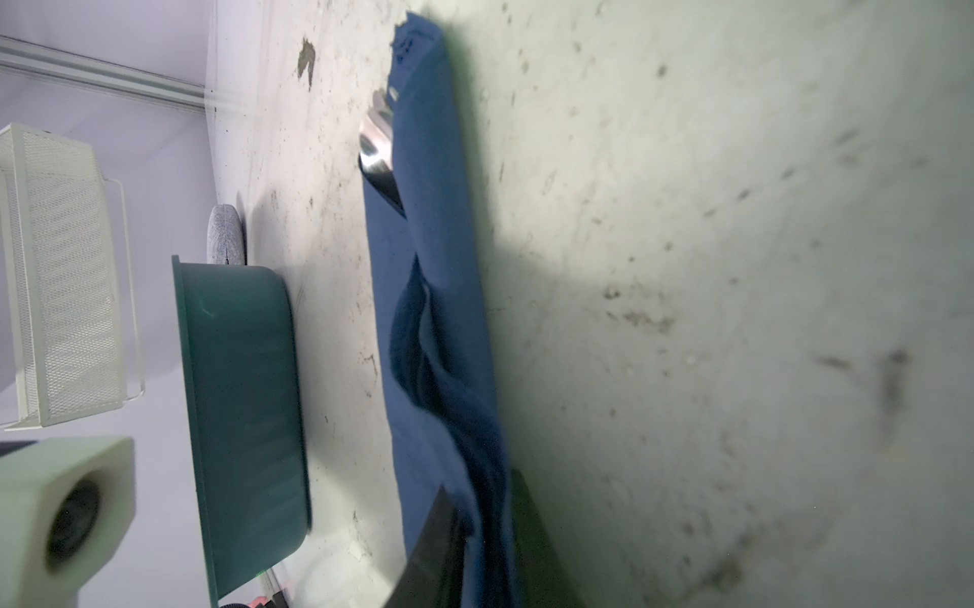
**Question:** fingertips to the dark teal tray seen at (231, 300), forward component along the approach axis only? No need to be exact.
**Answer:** About 15 centimetres along the axis.

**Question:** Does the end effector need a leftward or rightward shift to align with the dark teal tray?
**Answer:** From what I can see, left.

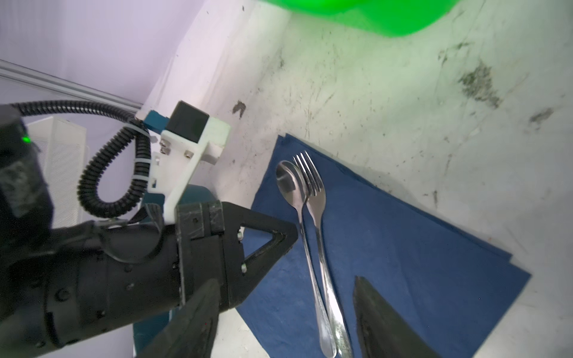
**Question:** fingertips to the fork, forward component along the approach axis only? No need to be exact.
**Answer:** About 10 centimetres along the axis.

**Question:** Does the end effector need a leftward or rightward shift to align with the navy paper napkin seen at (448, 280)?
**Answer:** From what I can see, right.

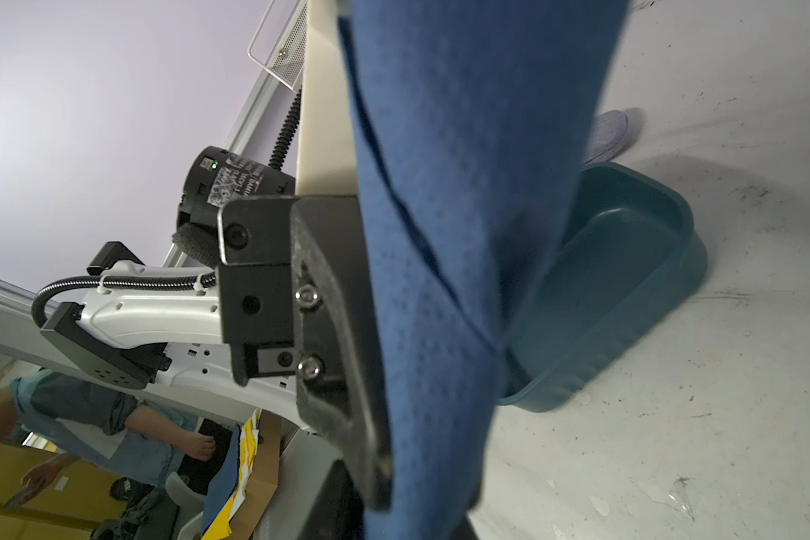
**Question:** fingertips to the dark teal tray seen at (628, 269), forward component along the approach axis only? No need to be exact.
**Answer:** About 27 centimetres along the axis.

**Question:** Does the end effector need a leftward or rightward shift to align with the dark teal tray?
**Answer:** From what I can see, right.

